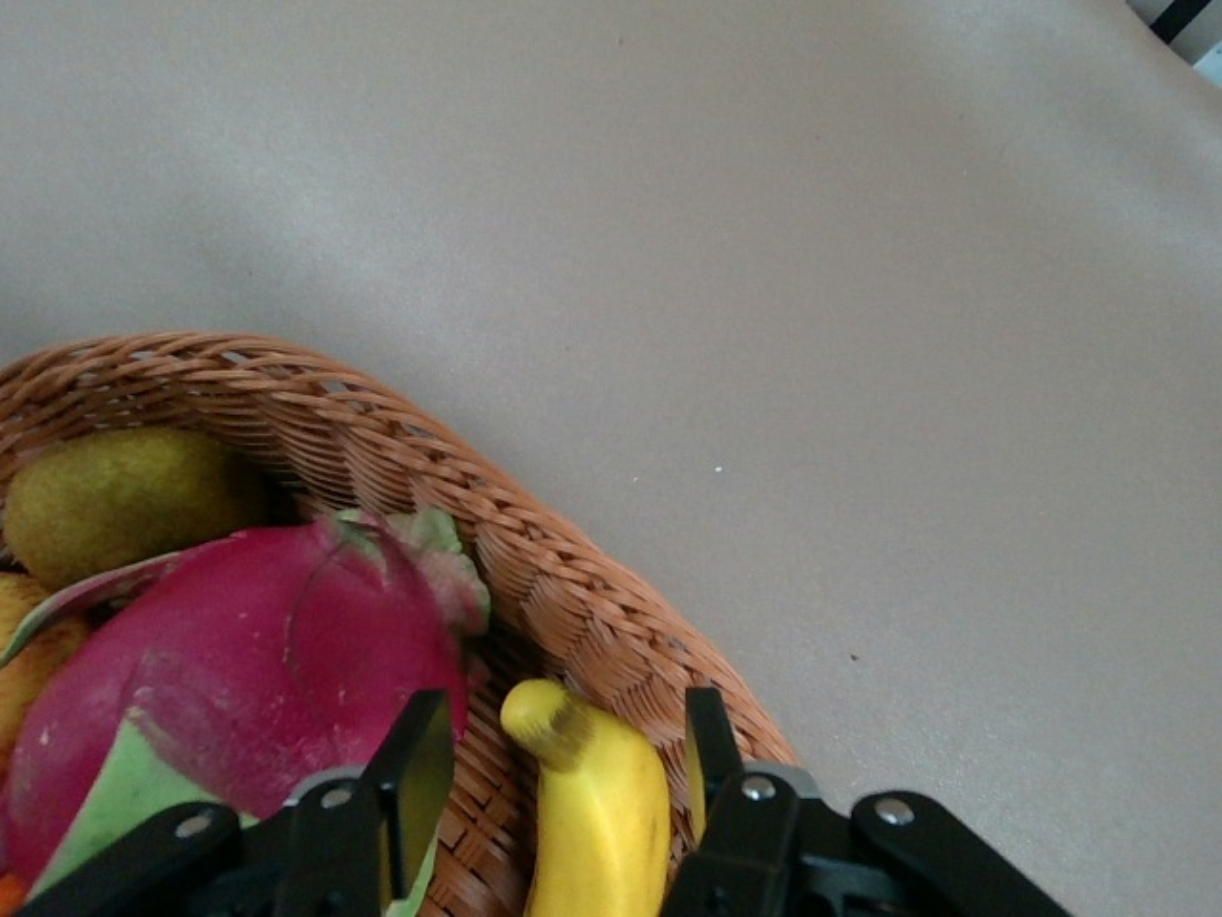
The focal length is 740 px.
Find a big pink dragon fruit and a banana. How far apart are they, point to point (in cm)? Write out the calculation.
Big pink dragon fruit: at (230, 679), depth: about 16.5 cm
Banana: at (598, 812), depth: about 19.0 cm
Offset in the image plane: about 9.2 cm
Depth offset = 19.0 - 16.5 = 2.5 cm
Total distance = sqrt(offset in the image plane^2 + depth offset^2) = sqrt(9.2^2 + 2.5^2) = 9.5 cm
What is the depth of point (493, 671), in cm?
25.2
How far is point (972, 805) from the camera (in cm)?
25.8
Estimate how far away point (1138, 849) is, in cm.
25.4
